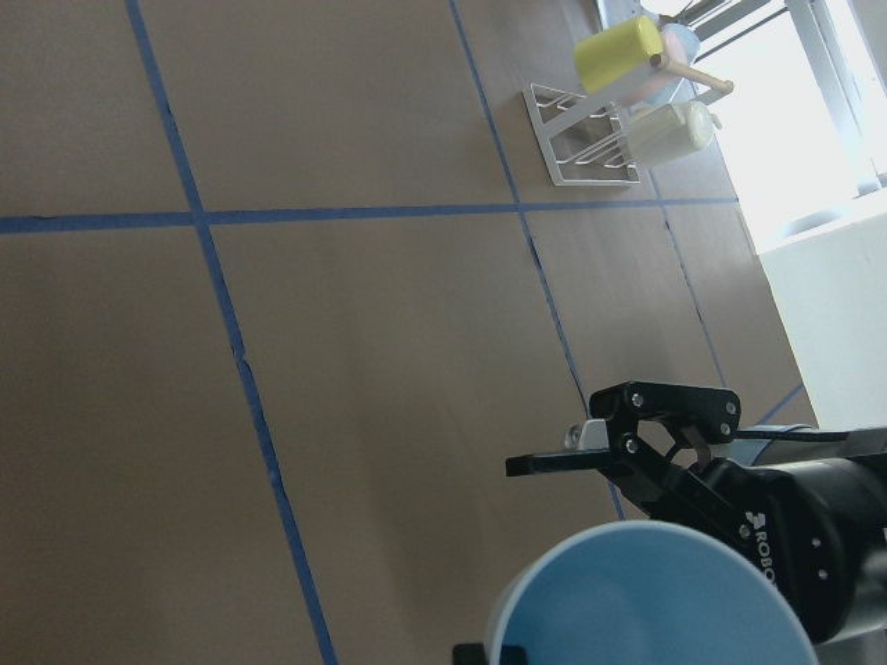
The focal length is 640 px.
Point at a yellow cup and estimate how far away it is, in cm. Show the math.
Position in the image: (604, 56)
Edge pixels: (606, 29), (627, 71)
Apparent span = sqrt((627 - 606)**2 + (71 - 29)**2) = 47 px
Actual span ~ 5.7 cm
Distance = focal length * actual span / apparent span = 640 * 5.7 / 47 = 77.6 cm
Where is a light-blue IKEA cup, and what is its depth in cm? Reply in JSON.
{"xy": [627, 592], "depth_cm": 22.7}
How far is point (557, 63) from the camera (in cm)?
91.4
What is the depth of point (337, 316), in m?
0.51
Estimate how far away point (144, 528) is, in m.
0.37
